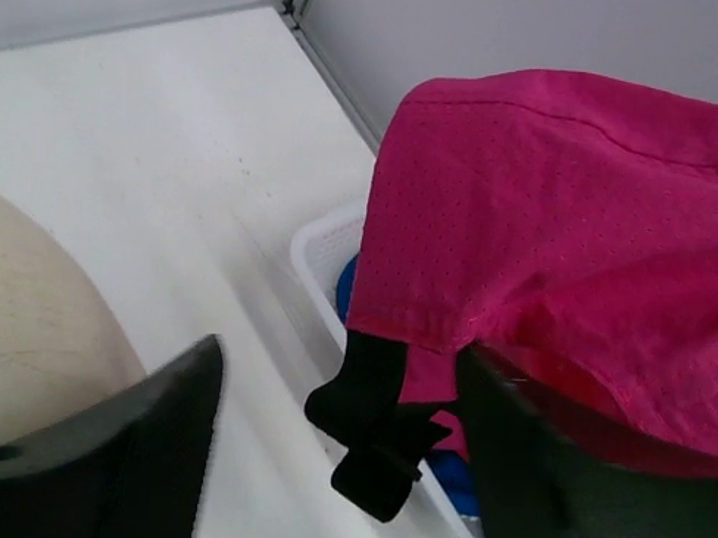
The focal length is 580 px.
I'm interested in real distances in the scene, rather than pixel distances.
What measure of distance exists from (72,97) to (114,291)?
9.14 inches

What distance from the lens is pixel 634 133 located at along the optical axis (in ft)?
0.49

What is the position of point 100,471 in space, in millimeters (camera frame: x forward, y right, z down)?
(74, -34, 27)

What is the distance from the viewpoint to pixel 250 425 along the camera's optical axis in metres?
0.55

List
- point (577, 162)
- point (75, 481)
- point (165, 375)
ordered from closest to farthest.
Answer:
point (75, 481) < point (165, 375) < point (577, 162)

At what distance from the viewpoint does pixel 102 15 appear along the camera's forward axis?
0.66 m

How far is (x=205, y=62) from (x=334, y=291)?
33.4 cm

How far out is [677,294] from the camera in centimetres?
13.4

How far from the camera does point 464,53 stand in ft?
2.23

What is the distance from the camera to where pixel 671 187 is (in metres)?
0.14

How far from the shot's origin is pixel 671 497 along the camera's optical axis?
0.05 metres

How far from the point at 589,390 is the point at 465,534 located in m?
0.41

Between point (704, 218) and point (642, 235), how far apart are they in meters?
0.01

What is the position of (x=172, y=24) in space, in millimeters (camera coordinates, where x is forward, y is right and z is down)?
(715, -233, -307)

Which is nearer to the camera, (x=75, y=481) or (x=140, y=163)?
(x=75, y=481)

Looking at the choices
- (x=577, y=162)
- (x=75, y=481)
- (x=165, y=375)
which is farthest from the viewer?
(x=577, y=162)

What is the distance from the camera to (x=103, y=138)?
611 mm

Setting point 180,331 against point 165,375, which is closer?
point 165,375

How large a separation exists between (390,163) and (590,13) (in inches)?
19.84

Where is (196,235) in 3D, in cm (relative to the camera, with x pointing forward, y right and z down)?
(60.8, -17.3, -3.5)

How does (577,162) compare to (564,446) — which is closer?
(564,446)

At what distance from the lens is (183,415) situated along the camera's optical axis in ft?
0.36

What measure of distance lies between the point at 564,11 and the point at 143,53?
1.548 feet
